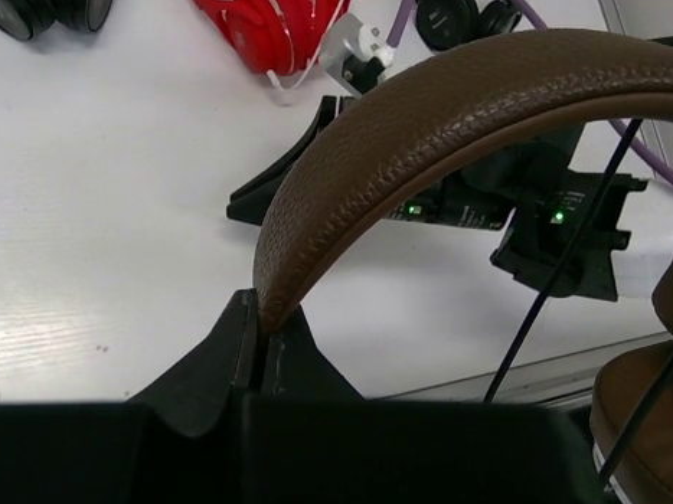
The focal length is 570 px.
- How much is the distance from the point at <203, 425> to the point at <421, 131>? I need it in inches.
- ~2.5 inches
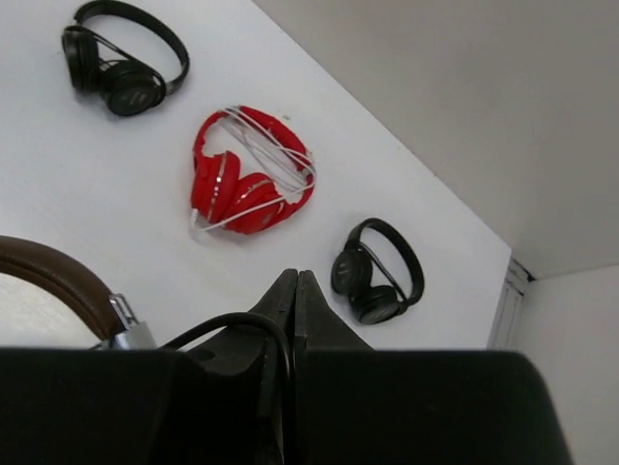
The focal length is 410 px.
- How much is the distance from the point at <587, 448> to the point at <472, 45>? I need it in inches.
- ~23.4 inches
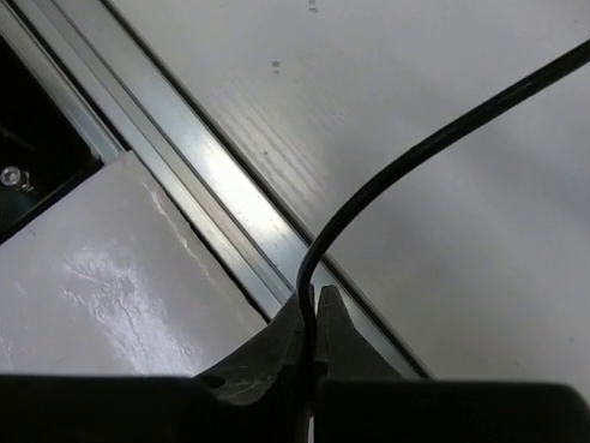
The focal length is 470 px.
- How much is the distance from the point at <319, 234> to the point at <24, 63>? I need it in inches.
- ~7.0 inches
